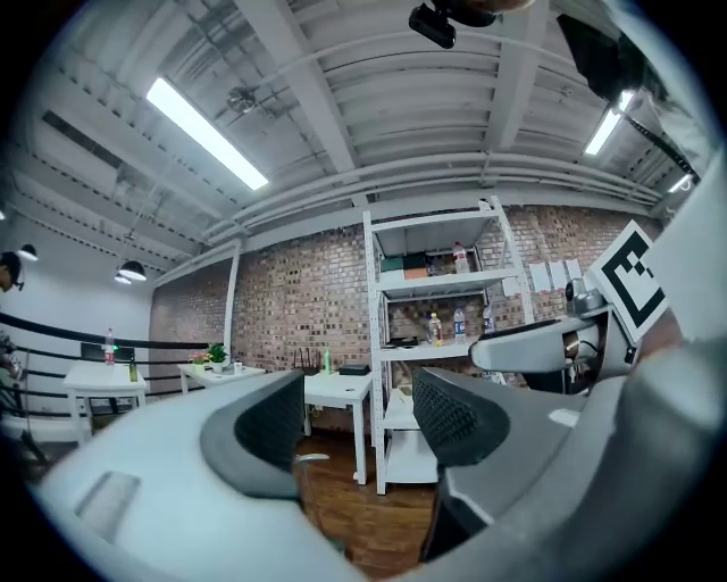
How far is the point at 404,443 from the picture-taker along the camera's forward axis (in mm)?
1081

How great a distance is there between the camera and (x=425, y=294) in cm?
150.4

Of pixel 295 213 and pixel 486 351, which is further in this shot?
pixel 295 213

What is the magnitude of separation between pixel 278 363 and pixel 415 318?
5.211 feet

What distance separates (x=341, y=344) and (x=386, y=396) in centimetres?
65.4

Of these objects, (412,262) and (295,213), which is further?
(295,213)

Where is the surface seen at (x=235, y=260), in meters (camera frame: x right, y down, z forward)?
(-1.839, -0.403, 2.114)

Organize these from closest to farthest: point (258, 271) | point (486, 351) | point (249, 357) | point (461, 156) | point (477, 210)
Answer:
point (486, 351)
point (461, 156)
point (477, 210)
point (249, 357)
point (258, 271)

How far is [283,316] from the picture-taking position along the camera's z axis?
1887 millimetres

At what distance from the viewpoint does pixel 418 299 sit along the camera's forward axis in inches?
61.22

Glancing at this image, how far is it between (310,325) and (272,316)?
1.862 ft

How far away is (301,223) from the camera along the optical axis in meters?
2.119

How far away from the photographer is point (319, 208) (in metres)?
2.031

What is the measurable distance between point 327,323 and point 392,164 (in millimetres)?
1672

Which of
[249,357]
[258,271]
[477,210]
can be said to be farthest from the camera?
[258,271]

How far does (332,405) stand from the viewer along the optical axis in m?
1.028

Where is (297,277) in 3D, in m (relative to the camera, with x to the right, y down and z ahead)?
(-0.791, -0.130, 1.951)

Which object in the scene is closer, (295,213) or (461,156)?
(461,156)

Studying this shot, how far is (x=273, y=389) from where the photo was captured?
60 mm

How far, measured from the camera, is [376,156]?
1.659m

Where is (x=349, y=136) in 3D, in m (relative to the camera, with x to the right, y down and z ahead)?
(-0.142, -1.484, 1.346)

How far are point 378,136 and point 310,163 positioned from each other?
2.631 ft

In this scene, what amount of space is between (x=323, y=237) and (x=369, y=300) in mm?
1296
